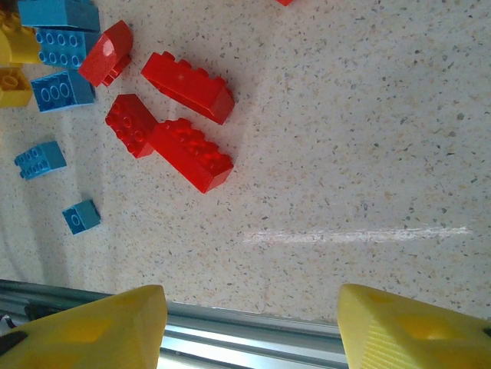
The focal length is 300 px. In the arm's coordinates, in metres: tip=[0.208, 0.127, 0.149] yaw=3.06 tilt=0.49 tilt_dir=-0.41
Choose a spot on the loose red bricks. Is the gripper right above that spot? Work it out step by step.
Loose red bricks: pixel (188, 86)
Where the gripper would land: (340, 182)
Error right in the picture ≈ -0.101 m
Error up in the picture ≈ 0.066 m
Picture right, in the arm's axes = (cos(yaw), sin(yaw)) = (cos(3.06), sin(3.06)) = (-0.997, 0.082)
Picture up, in the arm's axes = (-sin(yaw), cos(yaw)) = (-0.082, -0.997)
Move = error right · picture right + error up · picture up = -0.101 · (-0.997, 0.082) + 0.066 · (-0.082, -0.997) = (0.095, -0.074) m
Goal = tip + move = (0.208, 0.127) + (0.095, -0.074) = (0.303, 0.053) m
Distance to move = √(0.095² + (-0.074)²) = 0.120 m
Lined up (within 0.02 m)? 0.120 ≥ 0.02, so no
